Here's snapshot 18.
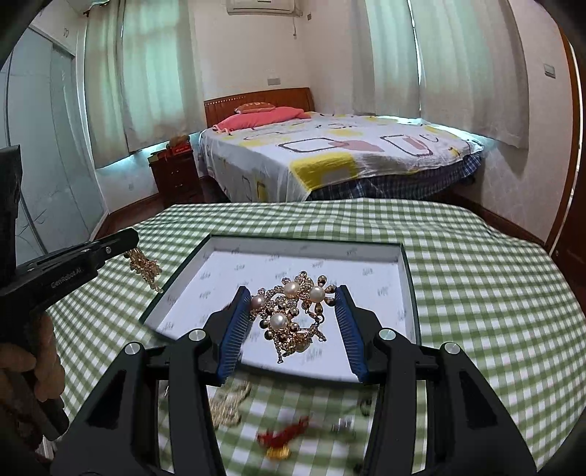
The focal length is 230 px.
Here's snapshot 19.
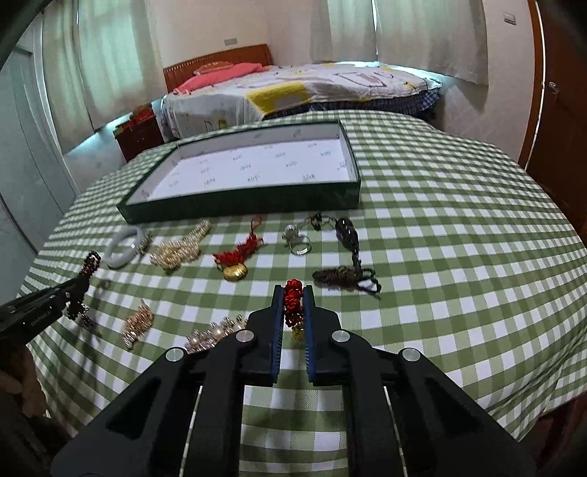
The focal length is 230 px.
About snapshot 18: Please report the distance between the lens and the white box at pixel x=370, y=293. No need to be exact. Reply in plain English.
Estimated at 28 cm.

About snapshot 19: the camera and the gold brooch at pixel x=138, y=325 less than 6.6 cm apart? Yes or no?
No.

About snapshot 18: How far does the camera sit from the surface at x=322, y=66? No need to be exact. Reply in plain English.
It's 212 cm away.

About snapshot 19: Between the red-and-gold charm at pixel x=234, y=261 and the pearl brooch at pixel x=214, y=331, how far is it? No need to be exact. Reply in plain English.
7 cm

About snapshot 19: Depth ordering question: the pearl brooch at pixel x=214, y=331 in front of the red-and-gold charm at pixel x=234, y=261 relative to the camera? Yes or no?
Yes.

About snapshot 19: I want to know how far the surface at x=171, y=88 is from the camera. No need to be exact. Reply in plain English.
Roughly 179 cm.

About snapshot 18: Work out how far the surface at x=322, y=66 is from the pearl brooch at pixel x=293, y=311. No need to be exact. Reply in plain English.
approx 290 cm

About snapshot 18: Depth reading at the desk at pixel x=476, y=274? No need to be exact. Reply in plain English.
That's 27 cm.

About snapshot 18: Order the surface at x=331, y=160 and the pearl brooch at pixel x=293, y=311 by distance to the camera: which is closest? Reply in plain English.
The pearl brooch at pixel x=293, y=311 is in front.

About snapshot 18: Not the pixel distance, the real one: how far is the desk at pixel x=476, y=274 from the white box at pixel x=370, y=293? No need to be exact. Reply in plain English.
approx 19 cm

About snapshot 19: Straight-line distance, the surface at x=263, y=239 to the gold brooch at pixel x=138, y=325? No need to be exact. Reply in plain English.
It comes to 15 cm.

